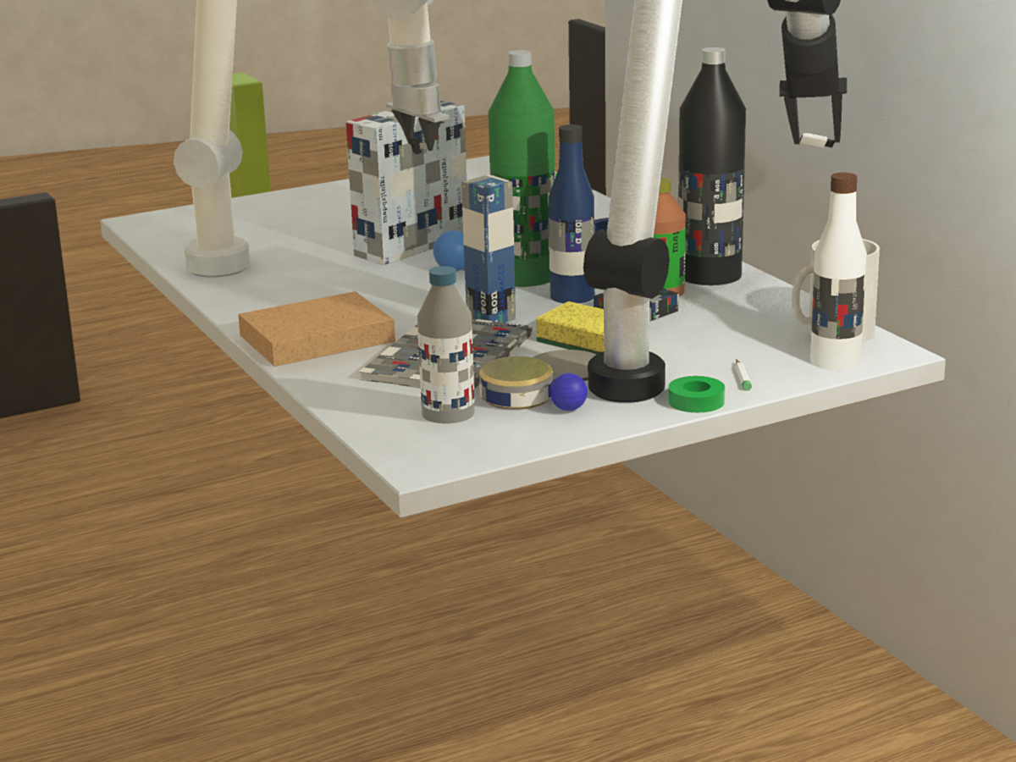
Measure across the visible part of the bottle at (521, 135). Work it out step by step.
True size ≈ 31.7 cm
Edge pixels: (520, 50), (523, 286)
Size in pixels = √((523 - 520)² + (286 - 50)²) = 236 px
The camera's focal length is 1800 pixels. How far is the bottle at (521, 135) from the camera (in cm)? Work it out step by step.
Distance from the camera = focal length · true size / size in pixels = 1800 · 31.7 / 236 = 241.8 cm
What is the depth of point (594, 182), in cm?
457.8
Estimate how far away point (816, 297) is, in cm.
213.2
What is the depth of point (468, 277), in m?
2.313
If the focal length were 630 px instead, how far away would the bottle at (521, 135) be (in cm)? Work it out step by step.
Distance from the camera = focal length · true size / size in pixels = 630 · 31.7 / 236 = 84.6 cm
